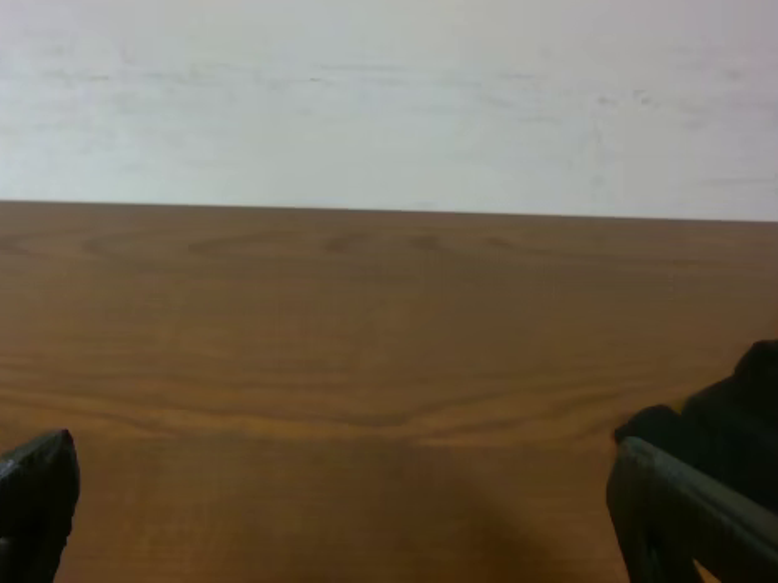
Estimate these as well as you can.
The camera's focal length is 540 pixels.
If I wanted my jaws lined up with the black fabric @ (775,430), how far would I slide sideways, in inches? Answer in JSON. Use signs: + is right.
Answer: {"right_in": 10.4}
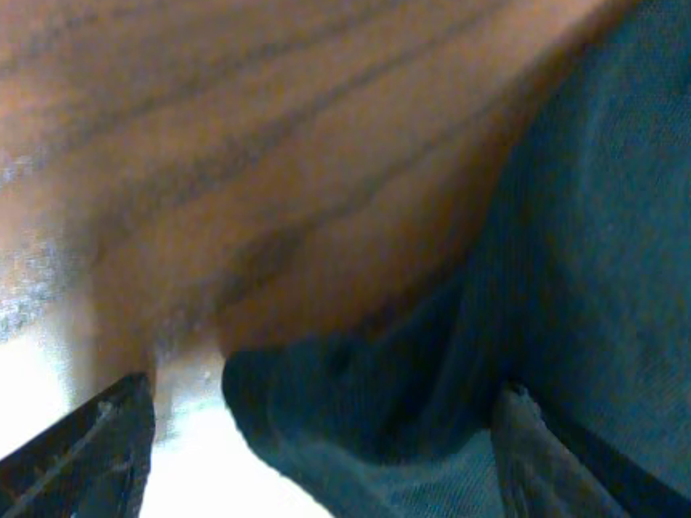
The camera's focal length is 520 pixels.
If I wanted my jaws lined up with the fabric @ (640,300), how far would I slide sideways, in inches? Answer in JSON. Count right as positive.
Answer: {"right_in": 2.6}
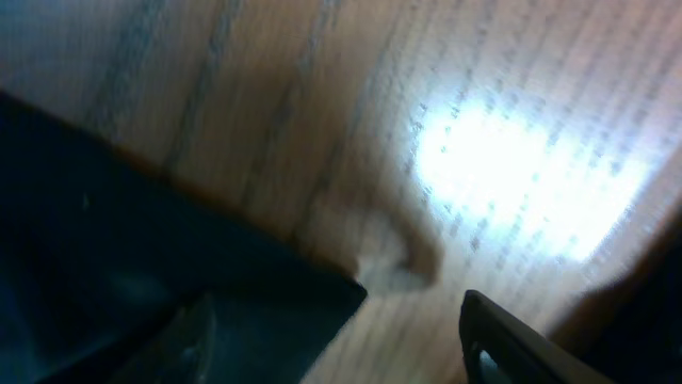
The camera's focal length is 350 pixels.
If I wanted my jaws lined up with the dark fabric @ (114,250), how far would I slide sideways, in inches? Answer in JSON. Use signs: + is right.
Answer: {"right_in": -2.1}
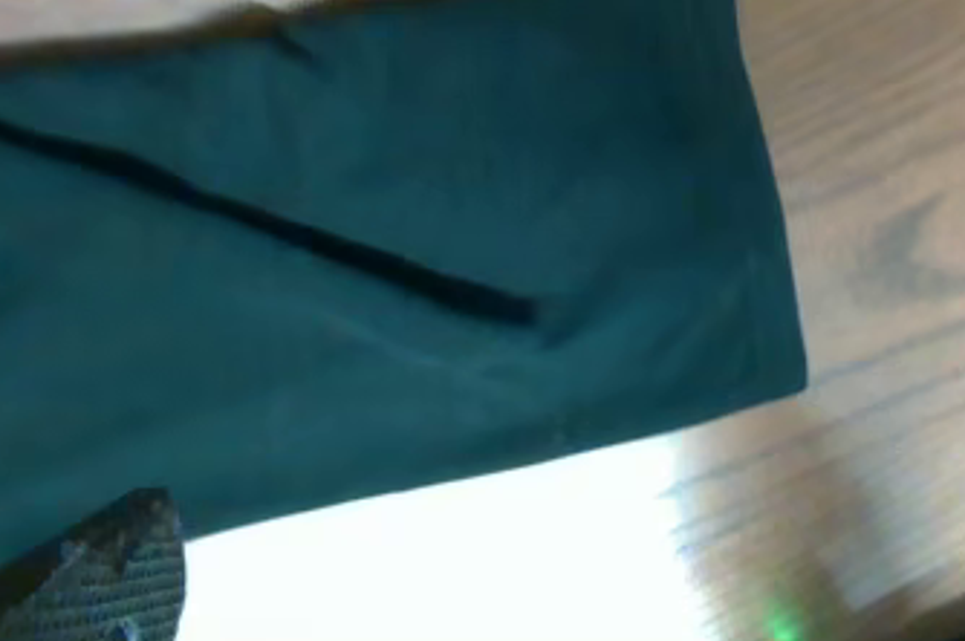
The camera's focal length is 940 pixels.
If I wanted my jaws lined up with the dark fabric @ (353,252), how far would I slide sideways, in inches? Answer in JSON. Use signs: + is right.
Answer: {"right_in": -2.7}
